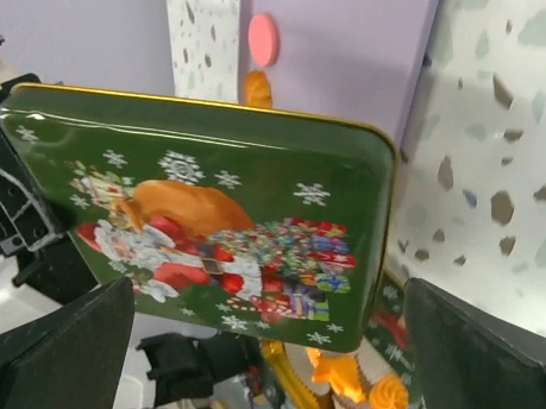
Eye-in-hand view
From the camera's view, if the gripper moved a little rightward, would the space between it and the orange swirl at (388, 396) get larger or smaller?

smaller

In the camera's view, should the gripper head left or right to get from the orange swirl to the pink round?

left

Which of the pink round or the orange swirl sits with a smaller gap to the image's lower border?

the orange swirl

